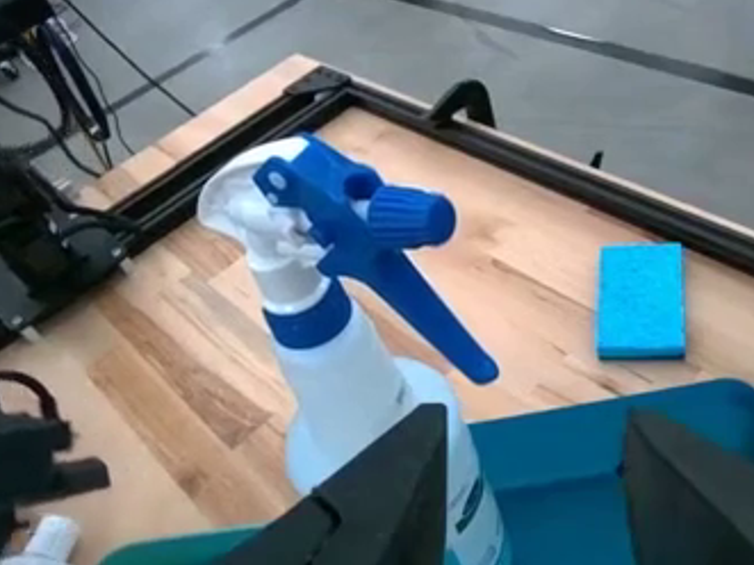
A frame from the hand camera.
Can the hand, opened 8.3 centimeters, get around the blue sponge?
yes
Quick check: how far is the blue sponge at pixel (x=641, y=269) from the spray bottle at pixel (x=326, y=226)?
Estimated: 39.8 centimeters.
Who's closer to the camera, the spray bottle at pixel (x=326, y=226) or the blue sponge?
The spray bottle.
